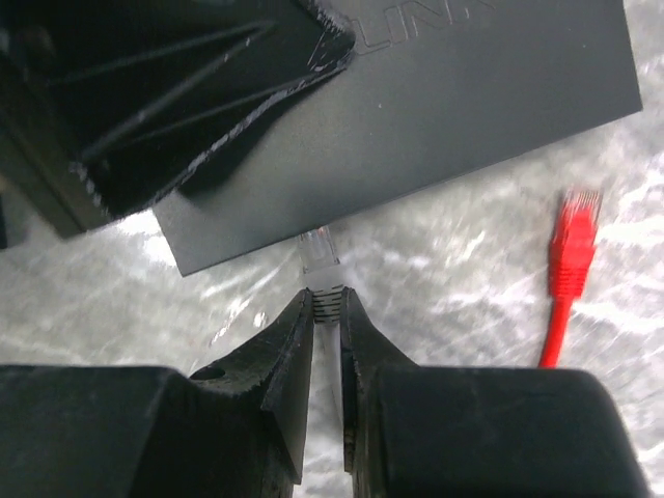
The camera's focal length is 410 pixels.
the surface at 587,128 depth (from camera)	13.0 centimeters
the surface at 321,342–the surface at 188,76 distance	7.4 centimeters
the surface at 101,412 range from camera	3.2 centimeters
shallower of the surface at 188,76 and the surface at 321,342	the surface at 188,76
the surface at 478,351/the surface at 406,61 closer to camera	the surface at 406,61
